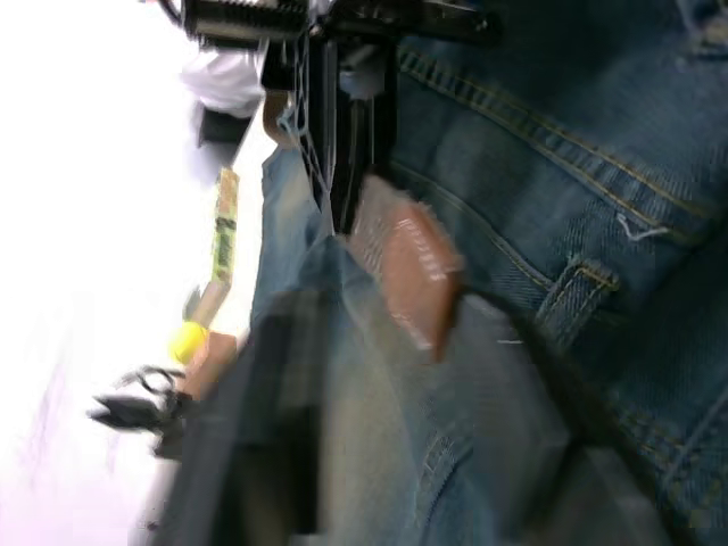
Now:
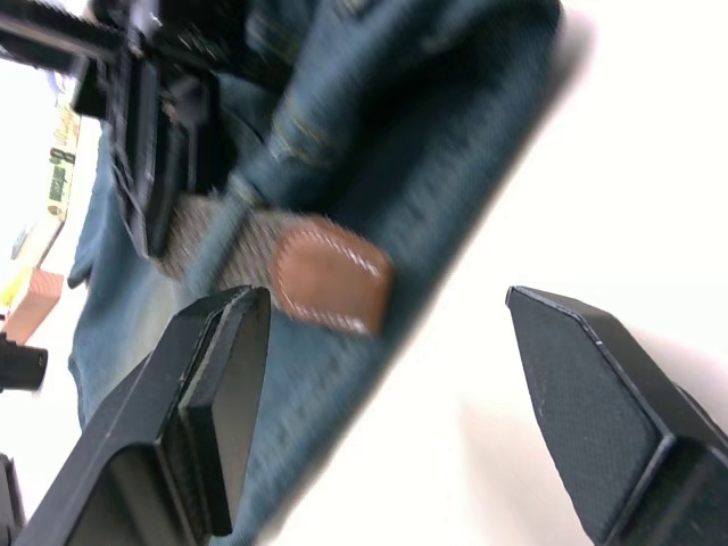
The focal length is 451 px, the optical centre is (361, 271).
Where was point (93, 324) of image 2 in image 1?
hidden
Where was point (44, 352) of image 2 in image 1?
hidden
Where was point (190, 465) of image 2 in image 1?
on the gripper
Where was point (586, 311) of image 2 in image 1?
on the gripper
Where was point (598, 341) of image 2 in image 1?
on the gripper
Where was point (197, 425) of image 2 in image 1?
on the gripper
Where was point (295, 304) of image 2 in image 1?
moved
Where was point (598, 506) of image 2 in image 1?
on the gripper
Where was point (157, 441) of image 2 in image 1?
on the gripper
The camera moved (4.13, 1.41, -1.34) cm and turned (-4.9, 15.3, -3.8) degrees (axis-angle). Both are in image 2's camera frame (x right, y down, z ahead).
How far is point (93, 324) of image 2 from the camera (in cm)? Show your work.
Match in image 1: hidden, so can't triangulate
Estimated depth ≈ 35.7 cm
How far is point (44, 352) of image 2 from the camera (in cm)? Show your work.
Match in image 1: hidden, so can't triangulate
Estimated depth ≈ 51.1 cm
